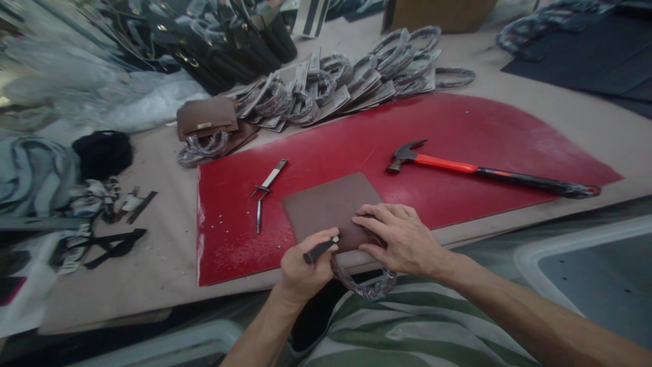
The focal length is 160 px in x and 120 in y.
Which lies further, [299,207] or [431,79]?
[431,79]

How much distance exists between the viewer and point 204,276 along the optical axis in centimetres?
31.7

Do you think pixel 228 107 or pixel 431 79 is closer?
pixel 431 79

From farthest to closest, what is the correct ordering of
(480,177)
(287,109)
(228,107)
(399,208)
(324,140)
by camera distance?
(228,107)
(287,109)
(324,140)
(480,177)
(399,208)

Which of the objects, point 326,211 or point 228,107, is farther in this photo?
point 228,107

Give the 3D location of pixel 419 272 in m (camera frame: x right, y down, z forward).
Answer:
(0.131, 0.153, 0.209)

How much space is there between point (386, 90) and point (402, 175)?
29.6 centimetres

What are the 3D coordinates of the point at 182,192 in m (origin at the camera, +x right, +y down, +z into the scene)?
(-0.386, 0.034, 0.457)

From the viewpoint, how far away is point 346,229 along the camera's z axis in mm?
292

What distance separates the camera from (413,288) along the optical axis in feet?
0.97

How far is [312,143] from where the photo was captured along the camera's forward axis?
40.8 centimetres

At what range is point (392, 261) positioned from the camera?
0.22 meters

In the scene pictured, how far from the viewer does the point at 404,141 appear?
346 mm

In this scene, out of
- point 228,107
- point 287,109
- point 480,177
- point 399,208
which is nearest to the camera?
point 399,208

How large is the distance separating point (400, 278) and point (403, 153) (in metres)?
0.34

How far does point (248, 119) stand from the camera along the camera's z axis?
1.702ft

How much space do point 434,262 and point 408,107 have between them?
0.43m

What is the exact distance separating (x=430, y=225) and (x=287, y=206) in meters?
0.26

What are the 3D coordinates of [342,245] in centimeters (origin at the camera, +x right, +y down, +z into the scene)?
(4.2, 14.4, 28.1)

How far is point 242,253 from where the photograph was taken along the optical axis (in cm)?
31.7

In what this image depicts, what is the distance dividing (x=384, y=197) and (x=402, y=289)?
0.742ft

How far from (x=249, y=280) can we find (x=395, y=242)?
290 millimetres

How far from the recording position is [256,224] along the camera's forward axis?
0.34m
